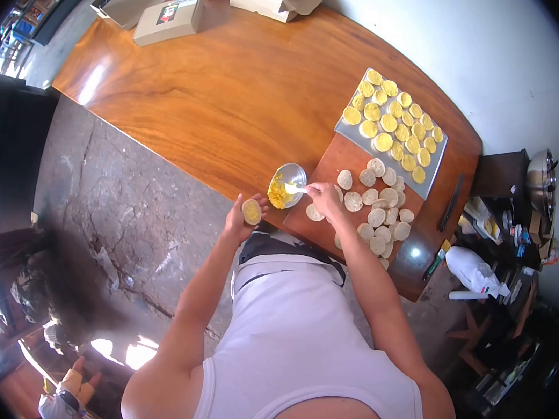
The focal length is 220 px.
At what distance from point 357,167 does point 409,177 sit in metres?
0.24

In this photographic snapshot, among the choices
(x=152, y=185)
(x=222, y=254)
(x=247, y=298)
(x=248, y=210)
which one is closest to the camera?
(x=247, y=298)

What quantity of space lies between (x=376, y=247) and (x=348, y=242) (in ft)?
0.86

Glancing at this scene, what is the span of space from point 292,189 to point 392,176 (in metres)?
0.35

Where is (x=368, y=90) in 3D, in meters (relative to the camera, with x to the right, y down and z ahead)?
(0.321, -0.428, 0.640)

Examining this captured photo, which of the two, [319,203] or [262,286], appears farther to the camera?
[319,203]

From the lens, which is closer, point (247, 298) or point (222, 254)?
point (247, 298)

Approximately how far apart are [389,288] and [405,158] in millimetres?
521

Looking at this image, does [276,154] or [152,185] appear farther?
[152,185]

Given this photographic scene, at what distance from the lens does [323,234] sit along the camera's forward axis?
646 millimetres

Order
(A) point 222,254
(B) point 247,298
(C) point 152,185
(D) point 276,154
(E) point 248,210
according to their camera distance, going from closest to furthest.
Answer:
(B) point 247,298
(A) point 222,254
(E) point 248,210
(D) point 276,154
(C) point 152,185

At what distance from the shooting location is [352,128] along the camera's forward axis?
0.67 meters

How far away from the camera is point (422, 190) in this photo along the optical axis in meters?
0.69

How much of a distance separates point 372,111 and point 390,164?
0.659 feet

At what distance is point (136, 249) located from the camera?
56.21 inches

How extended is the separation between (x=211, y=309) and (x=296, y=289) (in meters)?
0.20

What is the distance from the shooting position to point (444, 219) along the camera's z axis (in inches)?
28.09

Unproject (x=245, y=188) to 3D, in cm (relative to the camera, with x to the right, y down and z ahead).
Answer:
(-10.5, -6.4, 65.7)

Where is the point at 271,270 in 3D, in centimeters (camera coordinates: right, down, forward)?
(-1.9, 13.8, 47.8)

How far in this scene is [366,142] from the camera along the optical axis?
67.8 centimetres

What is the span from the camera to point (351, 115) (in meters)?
0.65

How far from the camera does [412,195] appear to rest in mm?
690

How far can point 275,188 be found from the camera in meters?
0.65
